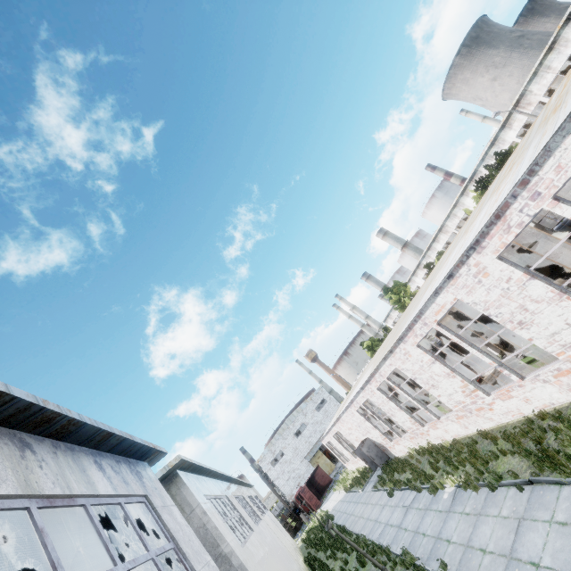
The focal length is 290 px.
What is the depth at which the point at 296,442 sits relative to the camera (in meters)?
54.0

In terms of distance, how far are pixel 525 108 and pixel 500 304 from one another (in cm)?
3472

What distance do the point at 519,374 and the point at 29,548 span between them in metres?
14.1

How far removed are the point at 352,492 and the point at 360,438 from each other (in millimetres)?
6317

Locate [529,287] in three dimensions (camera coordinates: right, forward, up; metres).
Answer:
(6.59, 7.71, -0.06)

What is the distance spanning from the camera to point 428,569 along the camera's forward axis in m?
9.20

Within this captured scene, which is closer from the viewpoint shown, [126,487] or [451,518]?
[126,487]

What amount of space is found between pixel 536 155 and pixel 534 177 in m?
0.59

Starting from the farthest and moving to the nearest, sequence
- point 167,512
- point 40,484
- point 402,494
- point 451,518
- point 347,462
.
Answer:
point 347,462
point 402,494
point 451,518
point 167,512
point 40,484

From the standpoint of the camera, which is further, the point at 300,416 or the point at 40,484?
the point at 300,416

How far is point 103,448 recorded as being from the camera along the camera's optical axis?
5492 mm

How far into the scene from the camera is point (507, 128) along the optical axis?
106 feet

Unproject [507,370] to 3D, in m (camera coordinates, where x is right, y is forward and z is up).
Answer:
(7.66, 9.86, -2.94)

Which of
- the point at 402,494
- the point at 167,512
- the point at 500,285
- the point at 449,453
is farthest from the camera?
the point at 402,494

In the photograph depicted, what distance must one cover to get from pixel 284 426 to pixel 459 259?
54962 mm

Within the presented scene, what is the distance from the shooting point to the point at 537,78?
28438 millimetres

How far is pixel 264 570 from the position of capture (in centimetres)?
977

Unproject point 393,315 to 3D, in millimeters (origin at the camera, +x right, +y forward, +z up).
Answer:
(24571, 65250, -6831)

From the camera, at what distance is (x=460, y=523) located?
9.62 metres

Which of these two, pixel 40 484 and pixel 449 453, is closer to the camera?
pixel 40 484

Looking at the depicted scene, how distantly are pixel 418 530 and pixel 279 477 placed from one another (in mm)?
46269

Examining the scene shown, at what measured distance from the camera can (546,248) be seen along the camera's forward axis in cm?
955

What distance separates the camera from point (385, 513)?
16.2 meters
